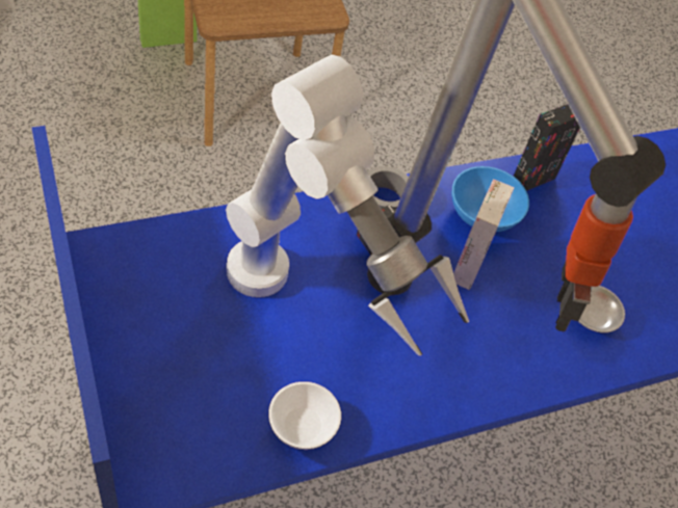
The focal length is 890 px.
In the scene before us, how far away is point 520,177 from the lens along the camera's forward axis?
5.694ft

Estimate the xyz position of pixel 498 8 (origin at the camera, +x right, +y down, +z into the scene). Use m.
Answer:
(0.191, -0.293, 1.052)

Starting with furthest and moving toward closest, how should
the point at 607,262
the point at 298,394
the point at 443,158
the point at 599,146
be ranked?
1. the point at 298,394
2. the point at 443,158
3. the point at 607,262
4. the point at 599,146

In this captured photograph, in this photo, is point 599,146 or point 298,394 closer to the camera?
point 599,146

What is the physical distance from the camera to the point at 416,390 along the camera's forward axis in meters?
1.46

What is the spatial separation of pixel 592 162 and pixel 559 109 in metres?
0.24

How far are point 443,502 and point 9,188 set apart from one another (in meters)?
1.53

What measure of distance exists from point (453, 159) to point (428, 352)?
1.53m

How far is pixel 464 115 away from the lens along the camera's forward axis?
47.77 inches

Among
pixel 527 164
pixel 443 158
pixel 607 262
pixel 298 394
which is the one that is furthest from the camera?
pixel 527 164

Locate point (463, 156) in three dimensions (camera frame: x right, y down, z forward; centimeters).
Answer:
(41.5, -32.6, 295.3)

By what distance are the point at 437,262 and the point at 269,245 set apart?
345mm

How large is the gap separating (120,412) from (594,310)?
83.7 cm

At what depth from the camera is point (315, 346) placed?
148.1 cm

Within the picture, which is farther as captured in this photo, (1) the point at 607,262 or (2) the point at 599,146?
(1) the point at 607,262

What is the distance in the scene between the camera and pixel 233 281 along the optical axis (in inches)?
59.55

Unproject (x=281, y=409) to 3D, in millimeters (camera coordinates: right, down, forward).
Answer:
(-90, 242, 1390)

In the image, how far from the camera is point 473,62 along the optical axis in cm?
112.6

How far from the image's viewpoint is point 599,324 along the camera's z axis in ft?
5.17

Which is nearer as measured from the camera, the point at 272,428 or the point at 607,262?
the point at 607,262

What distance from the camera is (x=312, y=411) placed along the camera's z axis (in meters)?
1.41

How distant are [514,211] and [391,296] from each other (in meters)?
0.32

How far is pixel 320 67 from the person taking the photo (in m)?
1.12
